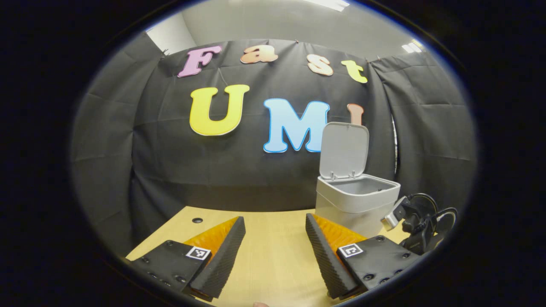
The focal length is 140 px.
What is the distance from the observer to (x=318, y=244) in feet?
0.25

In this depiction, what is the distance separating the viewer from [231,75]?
657mm

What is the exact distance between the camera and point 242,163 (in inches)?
28.08

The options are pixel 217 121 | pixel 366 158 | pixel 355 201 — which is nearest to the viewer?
pixel 355 201

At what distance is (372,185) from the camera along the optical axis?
1.324ft

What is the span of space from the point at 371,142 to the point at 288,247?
0.97 meters

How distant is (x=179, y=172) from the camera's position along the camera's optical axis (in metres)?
0.65

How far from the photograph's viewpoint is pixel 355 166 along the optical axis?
0.47 m

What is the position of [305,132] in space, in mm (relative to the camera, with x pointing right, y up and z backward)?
(188, 150, -759)

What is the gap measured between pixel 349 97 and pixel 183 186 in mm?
1319

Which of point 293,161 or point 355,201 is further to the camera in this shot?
point 293,161

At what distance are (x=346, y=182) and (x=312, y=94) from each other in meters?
0.63

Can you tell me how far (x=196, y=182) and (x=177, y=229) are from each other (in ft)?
1.09

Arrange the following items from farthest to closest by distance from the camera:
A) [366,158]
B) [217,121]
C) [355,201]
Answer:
1. [217,121]
2. [366,158]
3. [355,201]

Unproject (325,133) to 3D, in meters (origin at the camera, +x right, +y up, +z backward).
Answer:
(0.178, 0.085, -0.431)

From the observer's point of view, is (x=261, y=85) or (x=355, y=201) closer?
(x=355, y=201)

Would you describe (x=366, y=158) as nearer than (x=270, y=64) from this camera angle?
Yes

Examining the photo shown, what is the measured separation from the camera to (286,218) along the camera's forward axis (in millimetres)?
693

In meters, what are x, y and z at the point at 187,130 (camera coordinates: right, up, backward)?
(-0.473, 0.158, -0.639)

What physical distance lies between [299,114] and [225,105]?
1.376ft

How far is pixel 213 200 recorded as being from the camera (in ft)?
2.31

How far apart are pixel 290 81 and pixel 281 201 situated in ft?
2.73

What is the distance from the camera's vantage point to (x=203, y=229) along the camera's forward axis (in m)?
0.51
